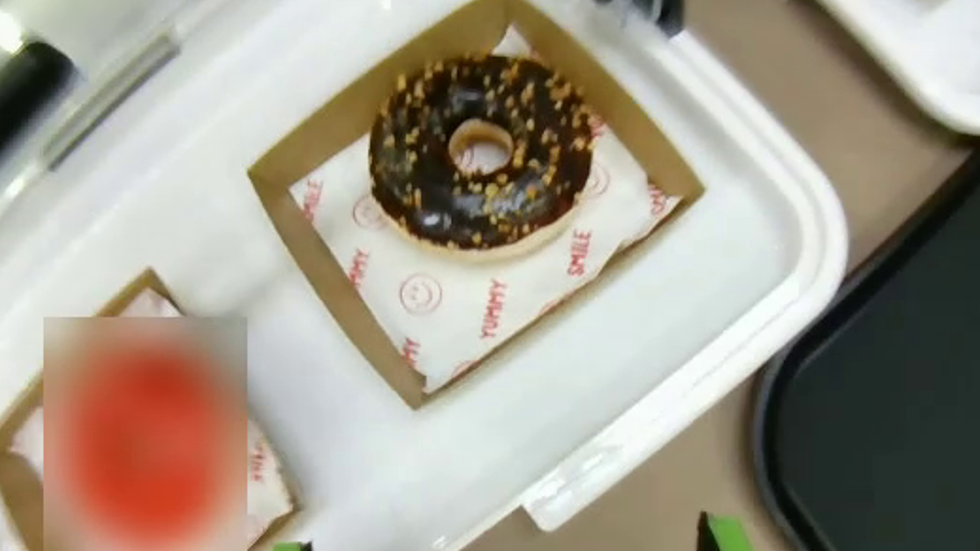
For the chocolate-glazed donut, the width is 90 millimeters.
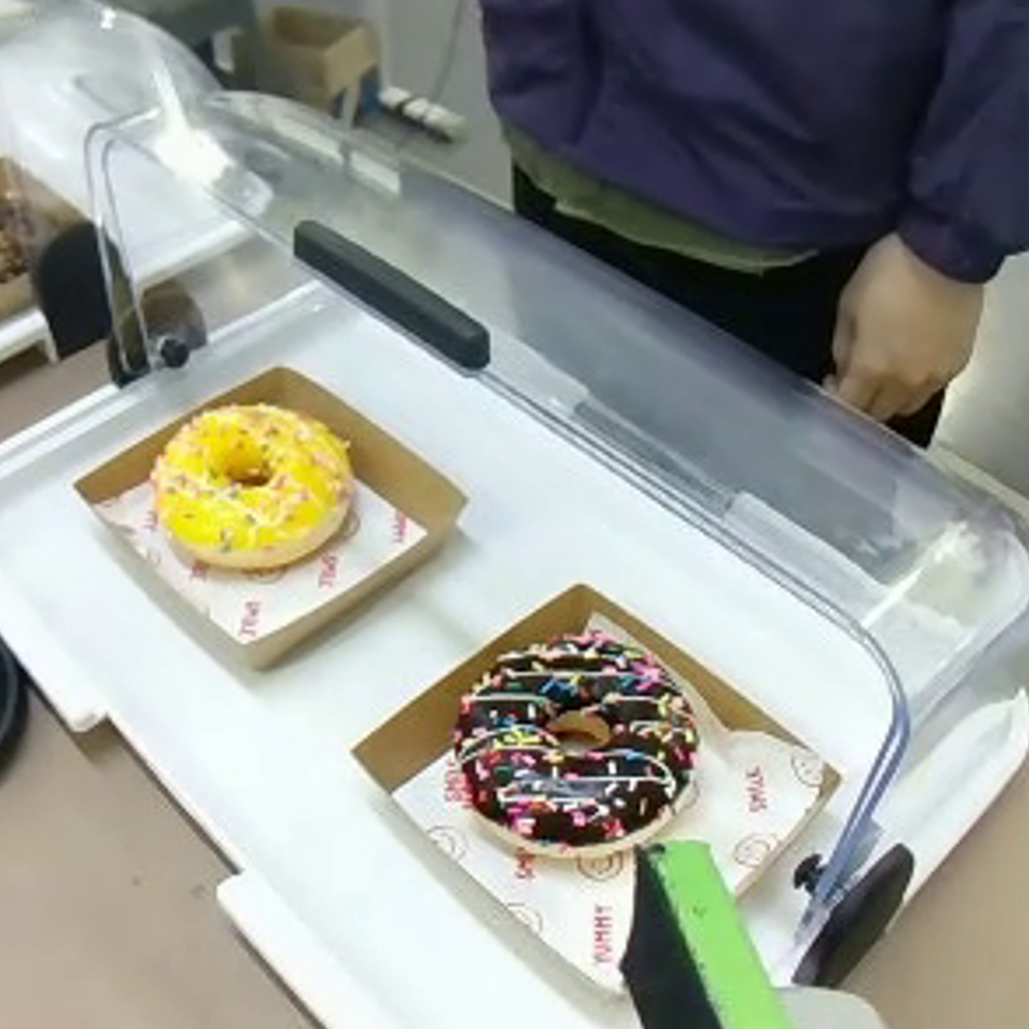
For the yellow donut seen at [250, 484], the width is 91 millimeters.
